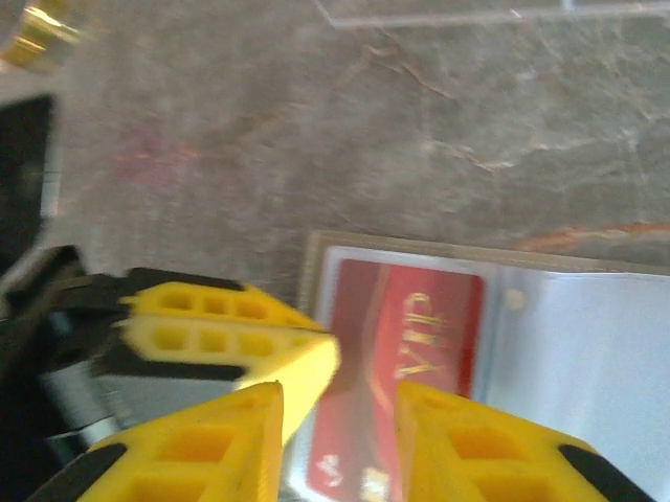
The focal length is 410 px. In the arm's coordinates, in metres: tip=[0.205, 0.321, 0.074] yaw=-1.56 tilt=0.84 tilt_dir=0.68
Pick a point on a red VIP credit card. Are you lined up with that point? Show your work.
Red VIP credit card: at (405, 321)
Going straight down, the gripper lands at: (428, 374)
Gap right in the picture: about -0.008 m
Gap up in the picture: about 0.017 m
Picture right, in the arm's axes = (cos(yaw), sin(yaw)) = (cos(-1.56), sin(-1.56)) = (0.011, -1.000)
Picture up, in the arm's axes = (-sin(yaw), cos(yaw)) = (1.000, 0.011)
Move = gap right * picture right + gap up * picture up = -0.008 * (0.011, -1.000) + 0.017 * (1.000, 0.011) = (0.017, 0.008) m
Goal = tip + move = (0.205, 0.321) + (0.017, 0.008) = (0.222, 0.329) m
Length of the move = sqrt(0.017^2 + 0.008^2) = 0.019 m
Lined up (within 0.02 m)? 0.019 < 0.02, so yes
